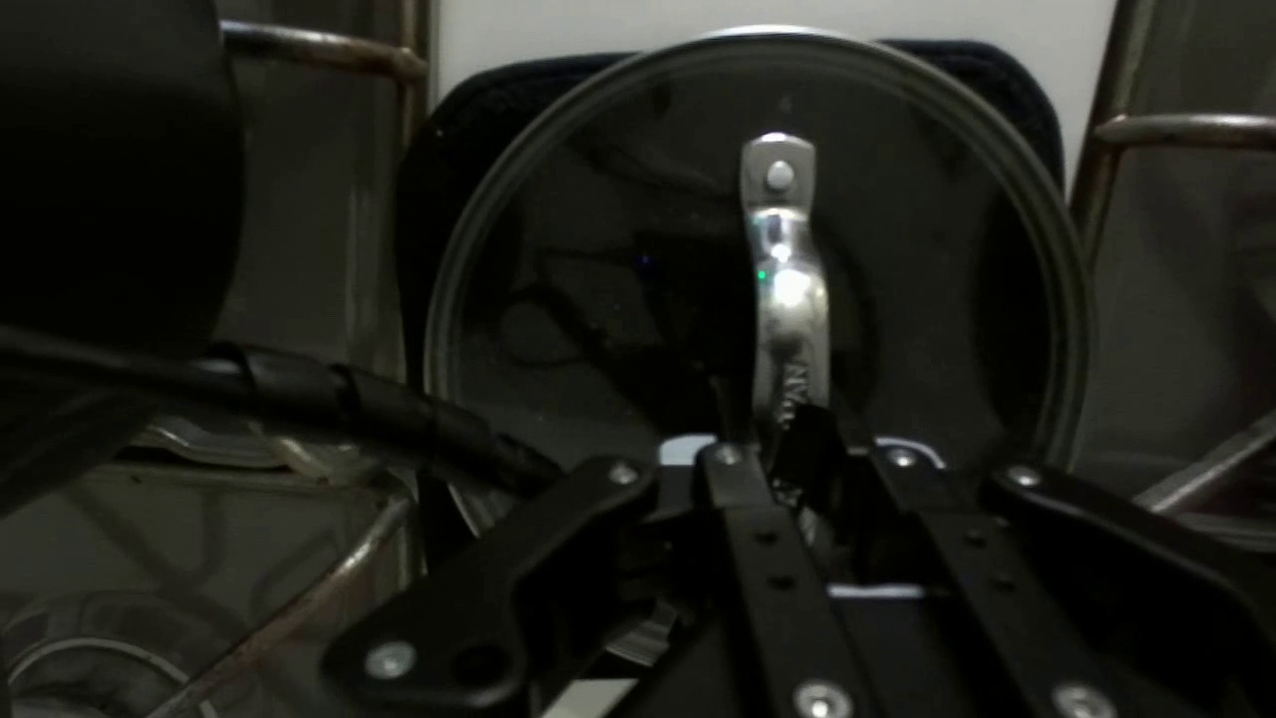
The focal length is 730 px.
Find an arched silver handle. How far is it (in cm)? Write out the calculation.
Position in the image: (794, 299)
Endpoints: (755, 293), (827, 289)
Span in pixels = sqrt((827 - 755)^2 + (293 - 289)^2) = 72 px
Physical span: about 1.7 cm
Depth = focal length * physical span / span in pixels = 730 * 1.7 / 72 = 17.2 cm
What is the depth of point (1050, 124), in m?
0.187
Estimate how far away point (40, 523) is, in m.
0.242
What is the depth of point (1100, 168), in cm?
19.0
